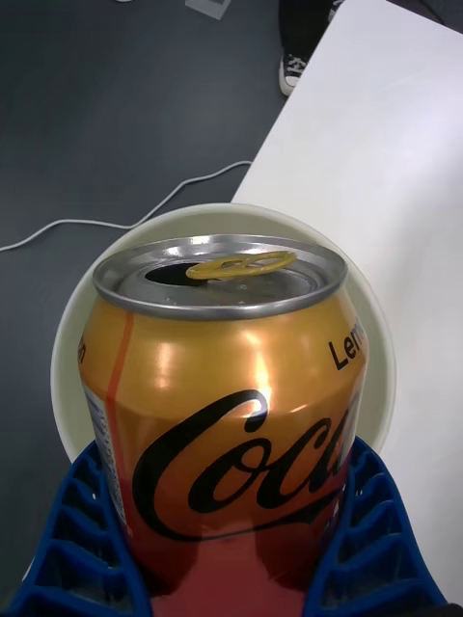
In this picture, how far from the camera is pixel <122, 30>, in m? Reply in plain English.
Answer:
1.45 m from the camera.
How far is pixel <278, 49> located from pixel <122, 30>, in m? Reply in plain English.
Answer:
The distance is about 0.61 m.
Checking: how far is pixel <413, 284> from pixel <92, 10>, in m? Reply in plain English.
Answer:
approx 1.70 m
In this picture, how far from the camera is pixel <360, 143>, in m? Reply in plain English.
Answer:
0.49 m from the camera.
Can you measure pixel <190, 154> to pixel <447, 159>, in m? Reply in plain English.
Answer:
1.03 m or so.
